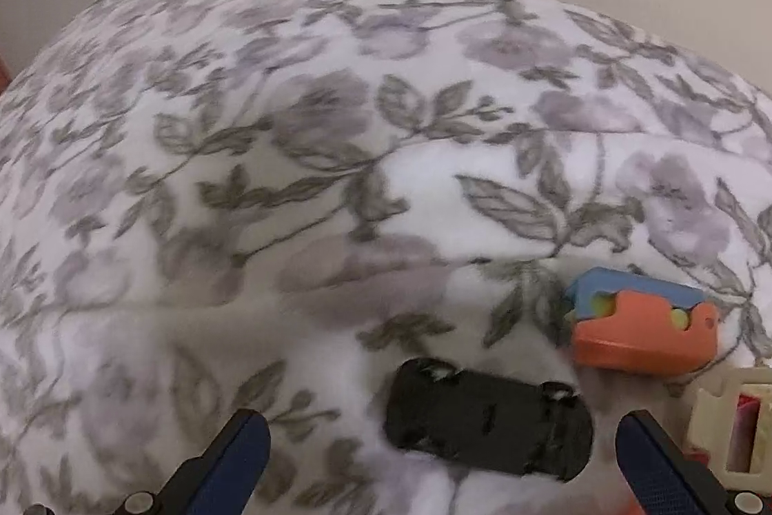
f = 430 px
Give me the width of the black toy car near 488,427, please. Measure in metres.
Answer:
0.034
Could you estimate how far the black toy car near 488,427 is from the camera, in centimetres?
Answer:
13.8
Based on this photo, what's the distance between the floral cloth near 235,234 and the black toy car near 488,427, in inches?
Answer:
5.8
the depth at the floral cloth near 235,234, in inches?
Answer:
7.5
